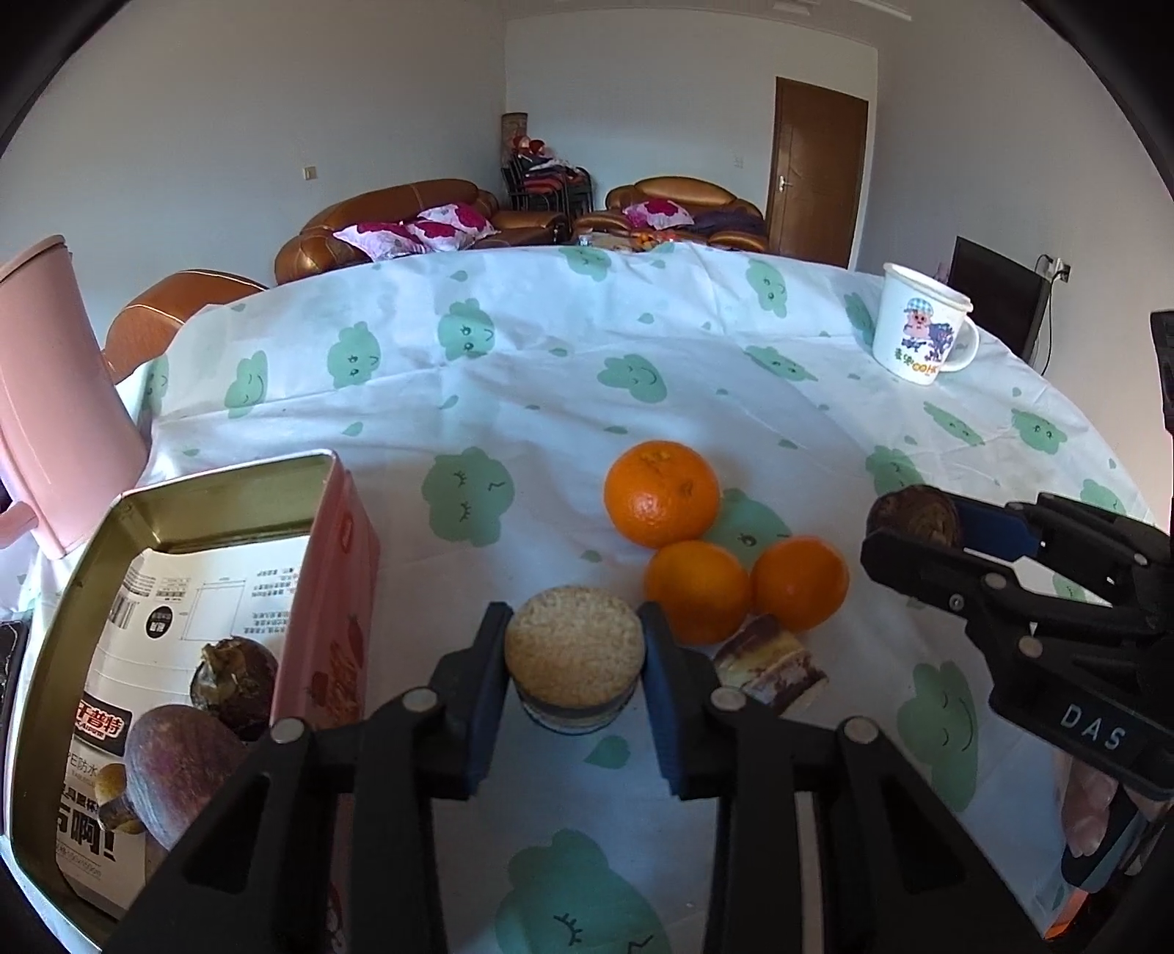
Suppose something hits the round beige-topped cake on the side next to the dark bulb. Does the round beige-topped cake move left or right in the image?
right

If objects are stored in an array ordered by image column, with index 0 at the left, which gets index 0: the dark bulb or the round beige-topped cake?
the dark bulb

